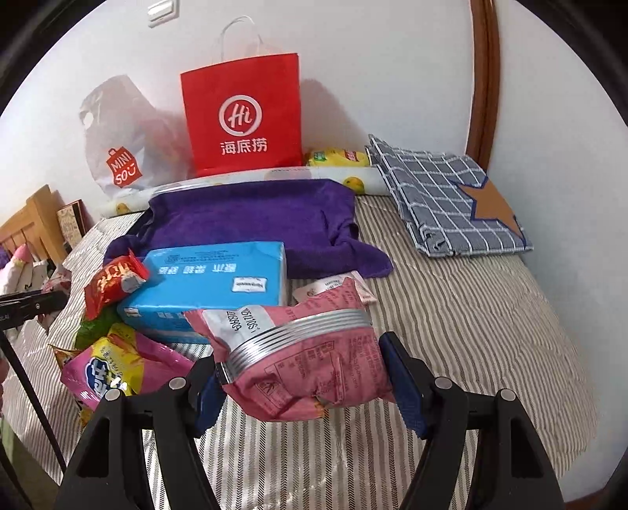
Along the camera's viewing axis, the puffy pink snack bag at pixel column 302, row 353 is 3 inches out.
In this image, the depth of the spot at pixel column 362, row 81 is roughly 16 inches.
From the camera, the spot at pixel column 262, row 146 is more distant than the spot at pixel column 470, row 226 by 4 inches.
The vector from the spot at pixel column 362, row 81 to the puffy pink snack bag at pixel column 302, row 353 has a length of 23 inches.
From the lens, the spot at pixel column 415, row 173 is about 16 inches away.
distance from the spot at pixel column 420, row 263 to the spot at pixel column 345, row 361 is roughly 10 inches
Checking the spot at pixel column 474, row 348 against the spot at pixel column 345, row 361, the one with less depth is the spot at pixel column 345, row 361.
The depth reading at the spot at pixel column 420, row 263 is 11 inches.
